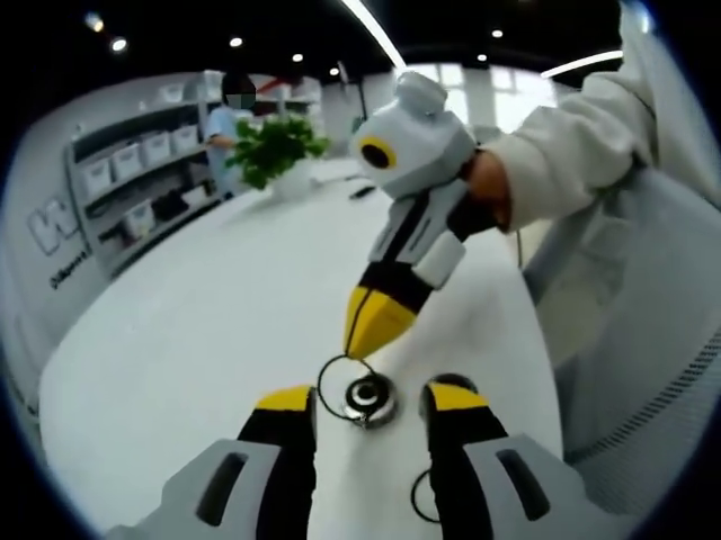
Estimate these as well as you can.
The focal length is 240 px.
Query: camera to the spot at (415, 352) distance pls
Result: 20.1 centimetres
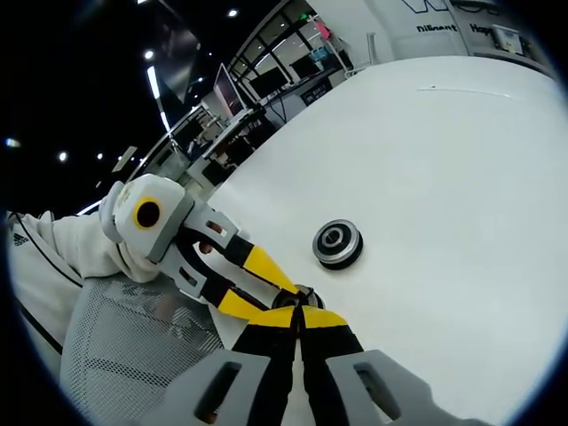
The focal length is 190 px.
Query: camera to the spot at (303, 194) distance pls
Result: 25.8 centimetres
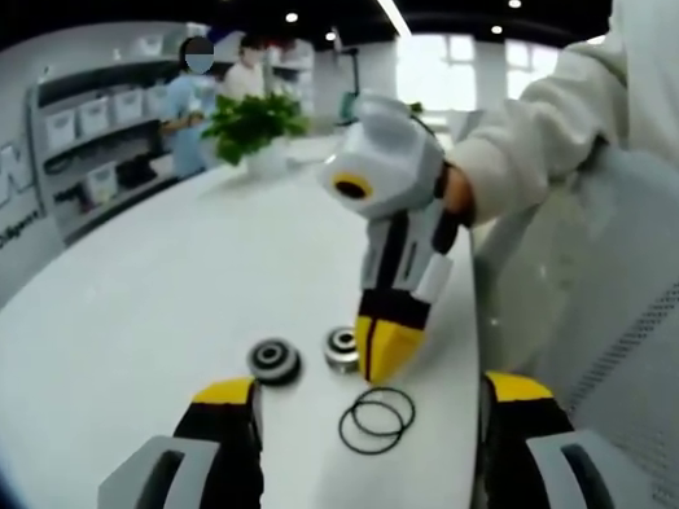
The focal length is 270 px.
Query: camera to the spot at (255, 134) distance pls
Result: 76.1 centimetres
